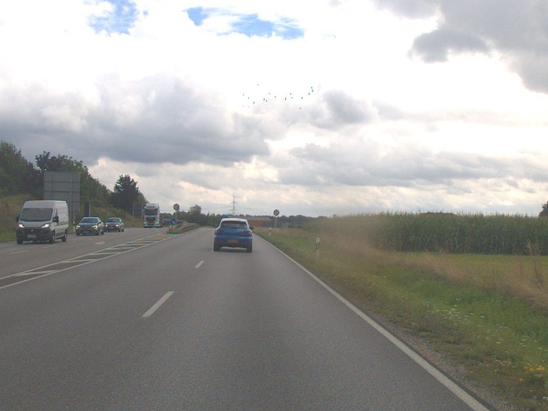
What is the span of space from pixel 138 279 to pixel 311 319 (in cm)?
803

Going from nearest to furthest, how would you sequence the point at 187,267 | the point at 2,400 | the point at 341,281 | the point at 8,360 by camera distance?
the point at 2,400 → the point at 8,360 → the point at 341,281 → the point at 187,267

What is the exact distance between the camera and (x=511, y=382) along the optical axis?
7124 mm

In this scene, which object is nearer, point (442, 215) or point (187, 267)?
point (187, 267)

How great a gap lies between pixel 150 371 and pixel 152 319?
386 centimetres

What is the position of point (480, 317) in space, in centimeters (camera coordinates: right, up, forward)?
(372, -193, 1314)

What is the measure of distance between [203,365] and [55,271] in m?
14.3

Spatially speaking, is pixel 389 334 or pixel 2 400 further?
pixel 389 334

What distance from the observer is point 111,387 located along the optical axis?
6.65 meters

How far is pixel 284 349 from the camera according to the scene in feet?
28.9

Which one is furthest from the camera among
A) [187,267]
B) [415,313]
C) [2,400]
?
[187,267]

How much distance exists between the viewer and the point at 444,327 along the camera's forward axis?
423 inches

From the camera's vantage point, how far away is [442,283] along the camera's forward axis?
1947cm

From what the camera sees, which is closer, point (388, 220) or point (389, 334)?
point (389, 334)

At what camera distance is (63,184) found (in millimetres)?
78259

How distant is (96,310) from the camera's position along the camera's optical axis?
39.7 feet

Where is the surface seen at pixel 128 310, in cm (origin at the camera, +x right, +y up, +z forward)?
(-242, -168, 1217)

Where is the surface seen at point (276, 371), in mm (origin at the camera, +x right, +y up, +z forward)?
(24, -1620, 7432)

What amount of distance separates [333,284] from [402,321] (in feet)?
22.8

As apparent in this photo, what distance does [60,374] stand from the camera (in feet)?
23.5

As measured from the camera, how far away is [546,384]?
7112 mm

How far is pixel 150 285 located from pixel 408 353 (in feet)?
31.0

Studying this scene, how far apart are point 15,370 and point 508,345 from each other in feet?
19.8
